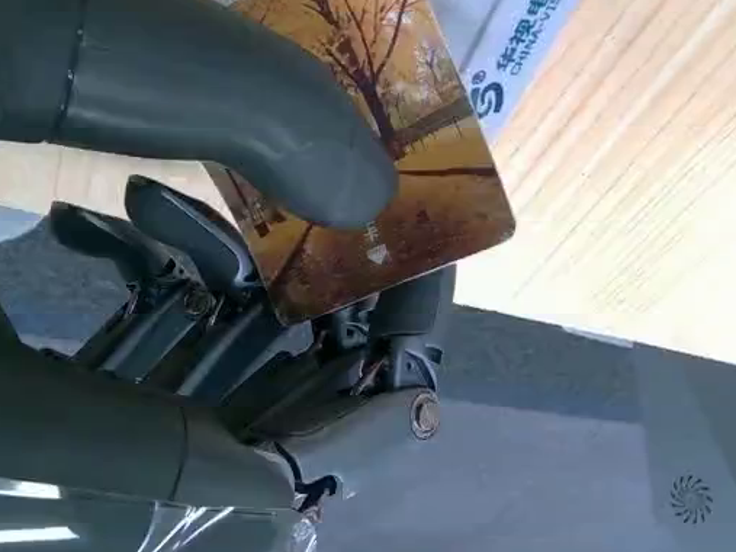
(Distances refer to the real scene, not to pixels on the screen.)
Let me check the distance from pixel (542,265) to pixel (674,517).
The straight-line distance between pixel (542,265) and pixel (674,517) is 1.22 metres.
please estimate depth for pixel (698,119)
In this image, the depth of pixel (698,119) is roughly 0.18 metres.
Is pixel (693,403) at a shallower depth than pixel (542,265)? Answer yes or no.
No
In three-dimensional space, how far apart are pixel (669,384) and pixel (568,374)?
The real-world distance between pixel (669,384) and pixel (568,374) is approximately 0.52 metres.
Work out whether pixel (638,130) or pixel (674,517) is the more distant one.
Of the two, pixel (638,130) and pixel (674,517), the farther is pixel (674,517).
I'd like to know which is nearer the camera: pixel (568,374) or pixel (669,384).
Of pixel (568,374) and pixel (669,384), the camera is closer to pixel (669,384).
